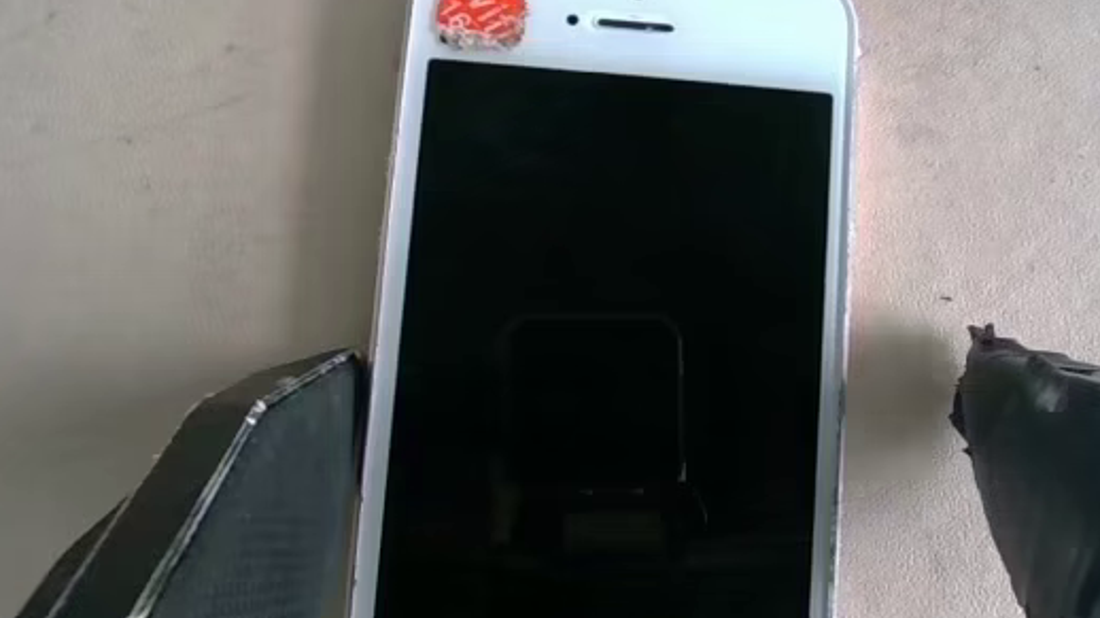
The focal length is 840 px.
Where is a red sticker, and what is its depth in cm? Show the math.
Pixel: (478, 11)
Opposite edges: (434, 11), (527, 11)
Span in the image = 527 - 434 = 93 px
True span ≈ 1.2 cm
Depth = focal length · true span / span in the image = 840 · 1.2 / 93 = 10.8 cm
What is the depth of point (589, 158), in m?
0.104
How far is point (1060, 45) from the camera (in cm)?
11.5
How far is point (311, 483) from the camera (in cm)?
8.1
